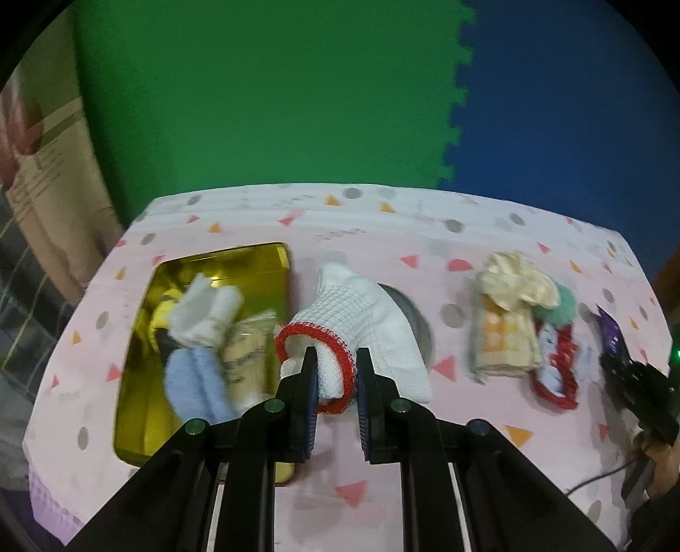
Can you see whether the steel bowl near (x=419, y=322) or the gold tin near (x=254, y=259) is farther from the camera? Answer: The gold tin
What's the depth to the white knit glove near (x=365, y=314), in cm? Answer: Around 13.8 cm
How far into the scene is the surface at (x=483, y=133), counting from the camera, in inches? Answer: Around 12.9 in
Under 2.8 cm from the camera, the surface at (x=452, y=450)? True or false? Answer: False
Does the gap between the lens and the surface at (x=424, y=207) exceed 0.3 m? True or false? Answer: True
